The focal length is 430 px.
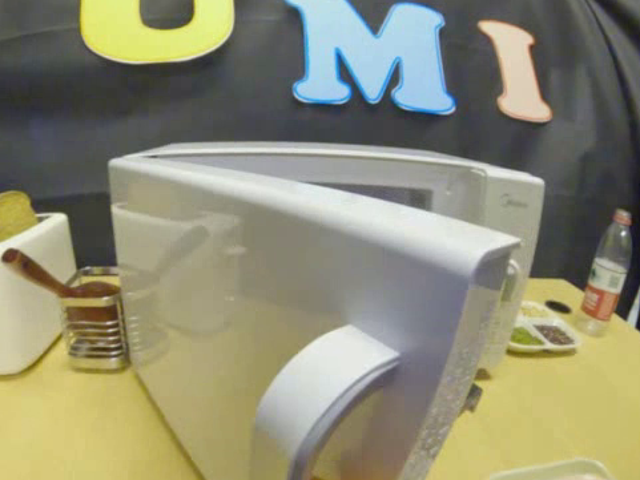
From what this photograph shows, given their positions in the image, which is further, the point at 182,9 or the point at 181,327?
the point at 182,9

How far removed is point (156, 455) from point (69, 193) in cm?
61.4

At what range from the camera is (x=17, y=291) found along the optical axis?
0.377 meters

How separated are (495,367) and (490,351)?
0.040m

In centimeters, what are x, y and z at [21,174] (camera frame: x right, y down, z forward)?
(-54.8, -16.8, 66.0)

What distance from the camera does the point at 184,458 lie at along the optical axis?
310 mm

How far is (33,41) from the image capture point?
0.617m

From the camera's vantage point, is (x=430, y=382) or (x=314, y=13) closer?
(x=430, y=382)

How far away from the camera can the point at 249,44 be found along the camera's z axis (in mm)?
785

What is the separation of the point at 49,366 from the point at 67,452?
0.177 metres

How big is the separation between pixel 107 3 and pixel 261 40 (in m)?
0.324

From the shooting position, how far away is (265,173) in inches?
15.17

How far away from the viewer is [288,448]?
0.332 ft

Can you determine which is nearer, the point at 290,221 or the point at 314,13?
the point at 290,221

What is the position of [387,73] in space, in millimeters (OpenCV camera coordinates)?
(173, -415, 875)

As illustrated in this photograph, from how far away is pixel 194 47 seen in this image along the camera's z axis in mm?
743

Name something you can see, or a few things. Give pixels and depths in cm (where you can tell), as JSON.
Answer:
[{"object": "small divided dish", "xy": [542, 335], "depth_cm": 61.6}, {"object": "white door handle", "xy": [302, 447], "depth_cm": 9.9}, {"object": "microwave door", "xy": [298, 314], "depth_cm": 15.1}, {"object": "wire holder", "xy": [97, 321]}, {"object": "clear bottle", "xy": [604, 271]}]

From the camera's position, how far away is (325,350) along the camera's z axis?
0.118 meters
